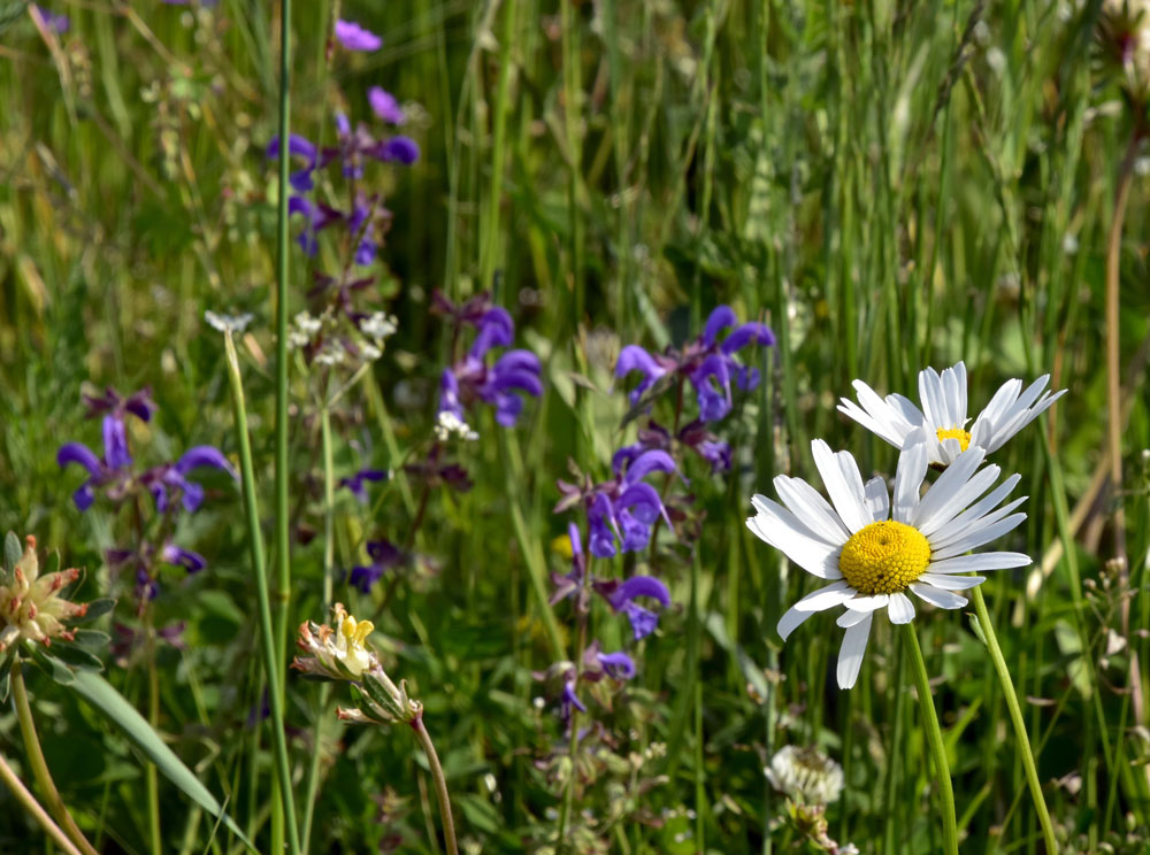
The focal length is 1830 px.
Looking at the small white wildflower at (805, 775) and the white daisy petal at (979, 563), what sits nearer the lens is the white daisy petal.
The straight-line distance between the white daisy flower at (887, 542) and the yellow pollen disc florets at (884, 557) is 3 mm.
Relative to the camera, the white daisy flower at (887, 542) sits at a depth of 304 mm.
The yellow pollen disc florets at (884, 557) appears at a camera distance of 303 mm.
